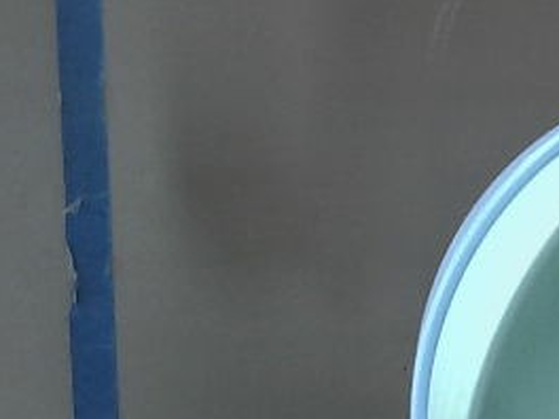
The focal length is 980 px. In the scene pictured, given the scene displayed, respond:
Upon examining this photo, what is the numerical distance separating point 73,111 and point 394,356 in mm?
95

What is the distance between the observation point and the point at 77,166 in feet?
0.757

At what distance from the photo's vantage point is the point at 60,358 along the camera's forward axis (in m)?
0.240

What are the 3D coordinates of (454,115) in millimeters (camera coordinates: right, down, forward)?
(41, -22, 230)

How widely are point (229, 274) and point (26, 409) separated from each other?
0.057 meters

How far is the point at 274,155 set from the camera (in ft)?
0.759

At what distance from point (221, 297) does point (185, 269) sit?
0.42 inches

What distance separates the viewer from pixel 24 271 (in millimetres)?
235

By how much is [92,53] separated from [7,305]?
0.201 feet

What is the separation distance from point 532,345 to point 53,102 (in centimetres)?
12.3

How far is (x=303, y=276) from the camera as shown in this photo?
23.7cm

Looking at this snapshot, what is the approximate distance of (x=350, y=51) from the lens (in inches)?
8.94

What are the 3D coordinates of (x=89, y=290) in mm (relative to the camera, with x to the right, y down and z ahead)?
(-43, 19, 237)

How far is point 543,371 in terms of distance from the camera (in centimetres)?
23.0

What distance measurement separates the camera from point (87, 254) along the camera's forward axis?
0.235 meters

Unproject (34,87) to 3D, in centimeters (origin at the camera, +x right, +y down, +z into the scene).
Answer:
(-5.4, -2.7, 22.7)

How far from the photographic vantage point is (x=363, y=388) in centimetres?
24.3

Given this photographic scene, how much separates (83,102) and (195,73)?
0.085 ft
